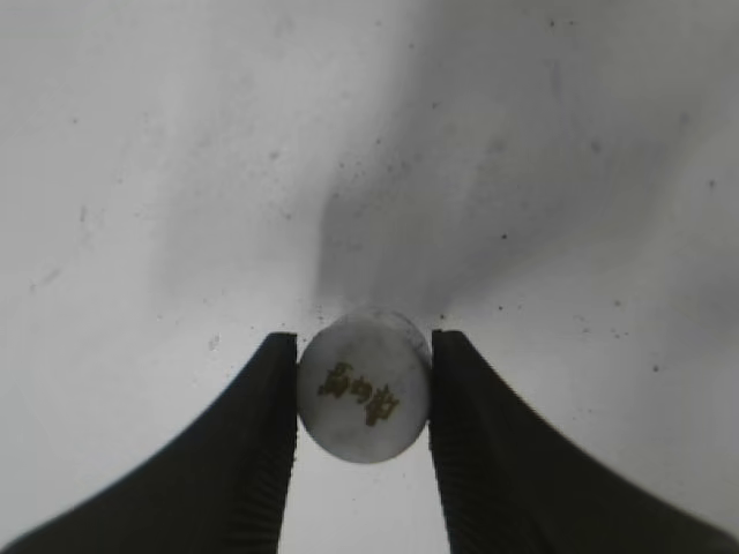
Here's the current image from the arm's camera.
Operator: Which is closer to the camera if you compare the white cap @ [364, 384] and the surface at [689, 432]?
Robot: That's the white cap @ [364, 384].
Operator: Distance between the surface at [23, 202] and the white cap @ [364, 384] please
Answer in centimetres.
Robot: My estimate is 9.5 centimetres.
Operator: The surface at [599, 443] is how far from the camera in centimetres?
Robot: Somewhere near 14.3 centimetres.
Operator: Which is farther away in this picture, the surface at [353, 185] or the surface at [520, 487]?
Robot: Probably the surface at [353, 185].
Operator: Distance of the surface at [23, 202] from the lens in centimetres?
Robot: Around 13.9 centimetres.
